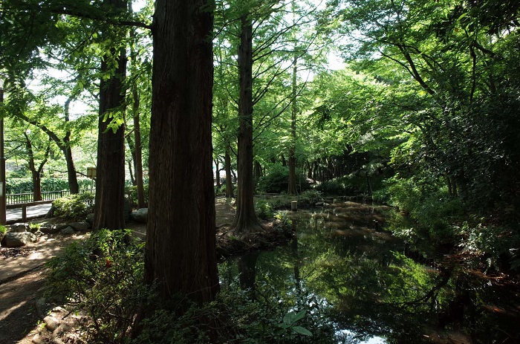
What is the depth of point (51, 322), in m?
3.84
